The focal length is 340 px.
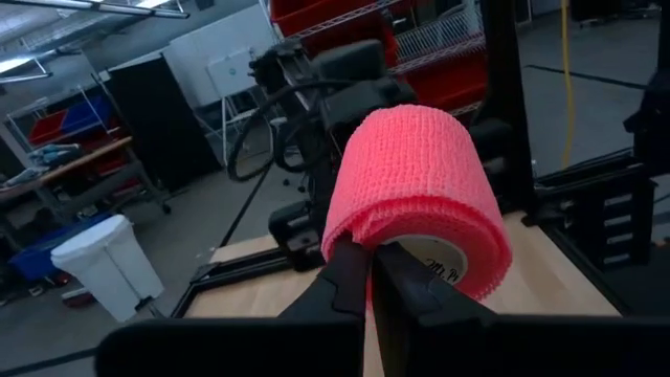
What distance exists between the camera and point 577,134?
2468 millimetres

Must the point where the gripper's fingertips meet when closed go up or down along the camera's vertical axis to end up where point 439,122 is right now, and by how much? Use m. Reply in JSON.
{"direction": "up", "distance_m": 0.045}

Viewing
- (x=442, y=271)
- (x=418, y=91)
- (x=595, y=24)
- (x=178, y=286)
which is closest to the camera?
(x=442, y=271)

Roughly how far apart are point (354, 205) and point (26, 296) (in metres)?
4.330

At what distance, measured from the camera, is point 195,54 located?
183.09 inches

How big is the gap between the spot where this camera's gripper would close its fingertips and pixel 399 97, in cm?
16.1

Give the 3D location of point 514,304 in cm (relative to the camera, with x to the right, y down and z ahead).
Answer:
(24.6, 15.6, 46.6)

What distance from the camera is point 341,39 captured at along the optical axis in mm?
1812

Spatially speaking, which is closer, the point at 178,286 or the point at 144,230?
the point at 178,286

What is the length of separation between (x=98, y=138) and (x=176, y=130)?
3.015ft

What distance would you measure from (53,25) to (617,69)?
6588 millimetres

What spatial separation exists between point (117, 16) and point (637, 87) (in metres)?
5.930

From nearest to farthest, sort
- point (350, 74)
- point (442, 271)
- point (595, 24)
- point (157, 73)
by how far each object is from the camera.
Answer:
point (442, 271) → point (350, 74) → point (157, 73) → point (595, 24)

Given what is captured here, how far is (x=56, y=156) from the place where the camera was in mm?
3323

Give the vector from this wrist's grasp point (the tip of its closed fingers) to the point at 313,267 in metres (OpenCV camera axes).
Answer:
(-0.059, 0.139, 0.596)

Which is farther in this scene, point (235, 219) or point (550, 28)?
point (550, 28)

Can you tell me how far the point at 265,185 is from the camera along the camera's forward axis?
3744 millimetres

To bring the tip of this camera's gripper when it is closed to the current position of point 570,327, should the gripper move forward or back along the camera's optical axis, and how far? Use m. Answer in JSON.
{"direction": "back", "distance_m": 0.074}

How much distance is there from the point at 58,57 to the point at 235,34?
2623 mm

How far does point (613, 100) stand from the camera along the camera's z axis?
2755mm

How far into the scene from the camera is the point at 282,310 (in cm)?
62.3

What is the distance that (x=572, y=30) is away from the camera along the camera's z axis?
5.091m

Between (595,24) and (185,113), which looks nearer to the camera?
(185,113)

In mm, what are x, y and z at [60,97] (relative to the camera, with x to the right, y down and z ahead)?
(-3678, -1244, 4453)

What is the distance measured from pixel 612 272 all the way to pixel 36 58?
6.440 metres

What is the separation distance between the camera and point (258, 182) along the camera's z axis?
3.704m

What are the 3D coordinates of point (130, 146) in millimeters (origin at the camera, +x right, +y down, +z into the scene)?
(-2357, -519, 3835)
